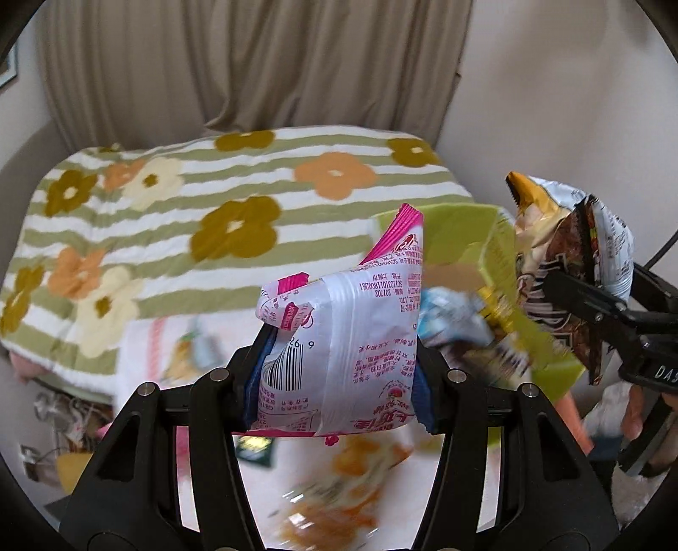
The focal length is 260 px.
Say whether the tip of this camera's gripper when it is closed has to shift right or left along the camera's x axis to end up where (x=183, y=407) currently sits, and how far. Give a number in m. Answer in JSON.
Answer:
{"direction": "left", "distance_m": 0.047}

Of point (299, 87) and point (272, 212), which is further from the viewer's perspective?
point (299, 87)

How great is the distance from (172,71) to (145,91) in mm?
181

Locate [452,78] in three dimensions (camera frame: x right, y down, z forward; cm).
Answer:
(57.5, -91.6, 99.5)

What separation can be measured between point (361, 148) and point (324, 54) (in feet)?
1.670

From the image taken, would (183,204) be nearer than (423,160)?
Yes

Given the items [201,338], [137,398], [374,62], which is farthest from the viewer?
[374,62]

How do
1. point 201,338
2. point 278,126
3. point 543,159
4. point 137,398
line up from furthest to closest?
point 278,126 > point 543,159 > point 201,338 > point 137,398

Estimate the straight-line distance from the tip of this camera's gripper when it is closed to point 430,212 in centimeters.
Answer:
29.7

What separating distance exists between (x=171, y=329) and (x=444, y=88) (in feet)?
4.778

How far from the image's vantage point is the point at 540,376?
293 mm

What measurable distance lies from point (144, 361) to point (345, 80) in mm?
1307

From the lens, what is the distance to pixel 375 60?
0.986 metres

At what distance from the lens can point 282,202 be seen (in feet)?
2.632

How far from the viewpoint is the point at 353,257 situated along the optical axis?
2.284 feet

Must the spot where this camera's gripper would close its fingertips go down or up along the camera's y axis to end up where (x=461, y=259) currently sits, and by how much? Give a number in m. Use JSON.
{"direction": "up", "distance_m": 0.036}

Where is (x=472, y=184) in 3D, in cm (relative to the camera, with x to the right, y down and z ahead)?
(64.1, -36.1, 110.2)

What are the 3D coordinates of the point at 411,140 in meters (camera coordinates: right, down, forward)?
(0.348, -0.576, 1.138)

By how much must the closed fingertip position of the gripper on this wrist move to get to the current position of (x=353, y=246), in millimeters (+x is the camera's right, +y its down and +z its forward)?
(40, -72, 592)

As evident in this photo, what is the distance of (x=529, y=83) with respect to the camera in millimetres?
616

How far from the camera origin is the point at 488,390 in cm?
6.8

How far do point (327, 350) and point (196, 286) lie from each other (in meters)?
0.607

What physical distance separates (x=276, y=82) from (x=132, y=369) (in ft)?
3.964

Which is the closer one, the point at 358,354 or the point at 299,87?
the point at 358,354

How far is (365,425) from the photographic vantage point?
0.080 m

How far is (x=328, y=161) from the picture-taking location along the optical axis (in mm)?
952

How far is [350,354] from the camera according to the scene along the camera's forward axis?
0.239ft
